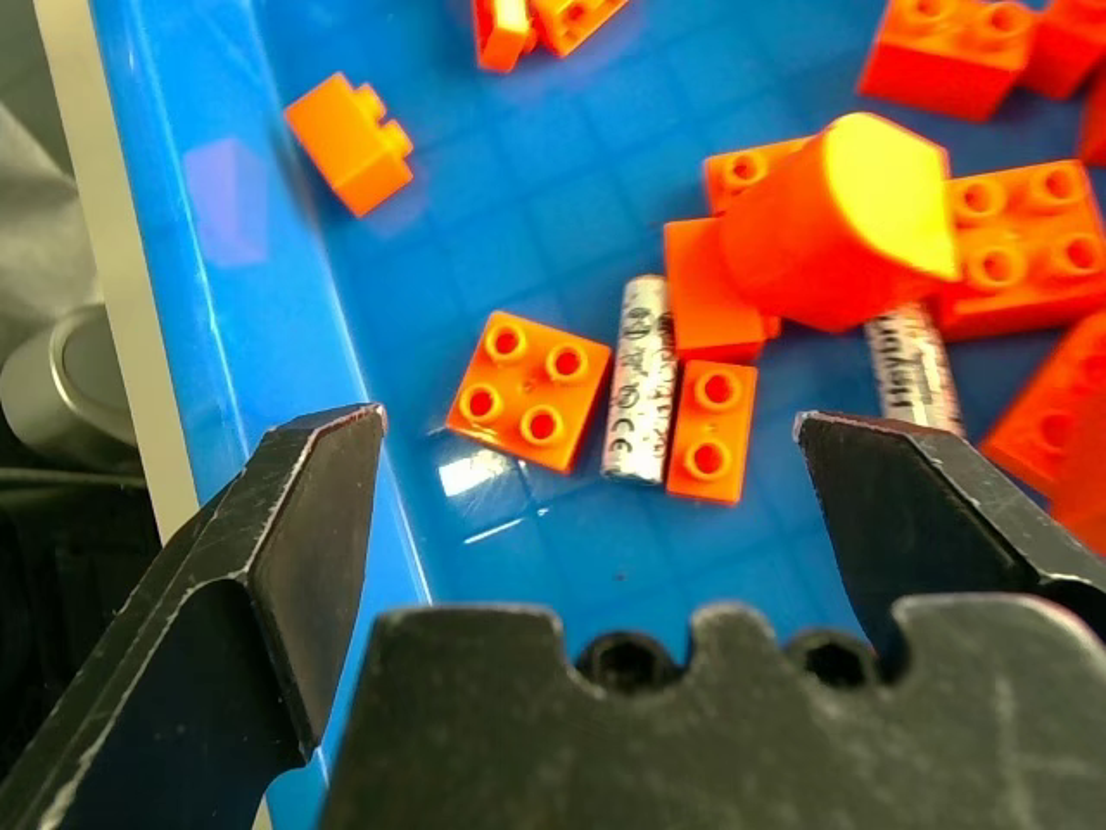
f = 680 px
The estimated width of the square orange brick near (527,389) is 1.2 inches.
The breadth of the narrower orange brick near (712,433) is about 0.6 inches.
